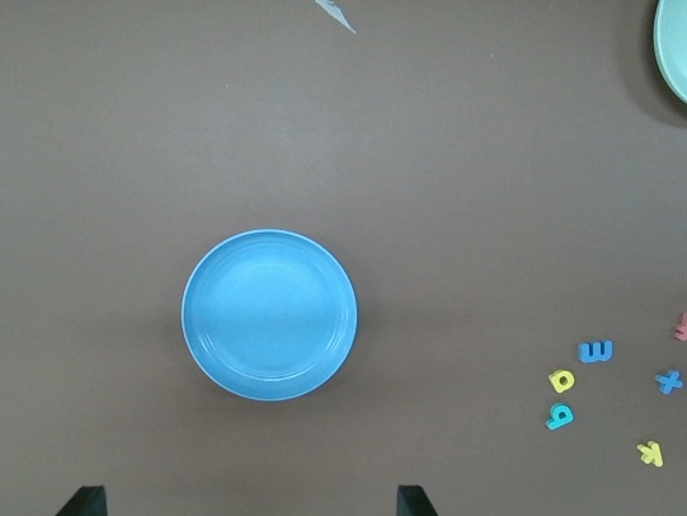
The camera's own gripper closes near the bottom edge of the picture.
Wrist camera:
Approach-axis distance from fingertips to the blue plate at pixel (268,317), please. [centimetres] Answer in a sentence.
The gripper's remaining advance to be level with the blue plate at pixel (268,317) is 41.2 cm.

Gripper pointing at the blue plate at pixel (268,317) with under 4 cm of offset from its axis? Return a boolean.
true

